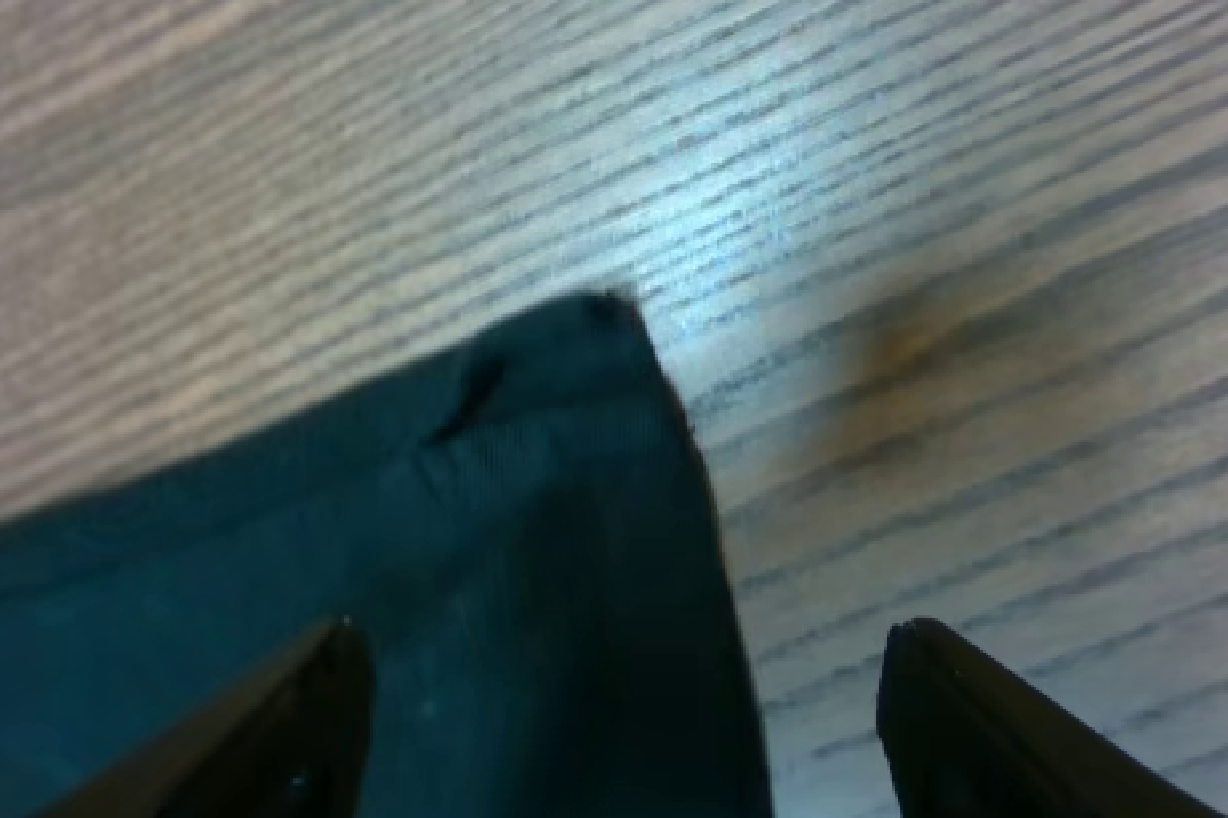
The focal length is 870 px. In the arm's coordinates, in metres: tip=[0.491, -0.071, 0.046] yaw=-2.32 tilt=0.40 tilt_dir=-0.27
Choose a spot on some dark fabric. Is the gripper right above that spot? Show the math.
Dark fabric: at (475, 510)
Spot straight below the gripper: (684, 531)
Gap right in the image ≈ -0.037 m
Gap up in the image ≈ 0.001 m
Image right, in the arm's axes = (cos(yaw), sin(yaw)) = (cos(-2.32), sin(-2.32)) = (-0.681, -0.732)
Image up, in the arm's axes = (-sin(yaw), cos(yaw)) = (0.732, -0.681)
Move = gap right × image right + gap up × image up = -0.037 × (-0.681, -0.732) + 0.001 × (0.732, -0.681) = (0.026, 0.026) m
Target = tip + move = (0.491, -0.071) + (0.026, 0.026) = (0.517, -0.045) m
Length of the move = √(0.026² + 0.026²) = 0.037 m
Lined up (within 0.02 m)? 0.037 ≥ 0.02, so no
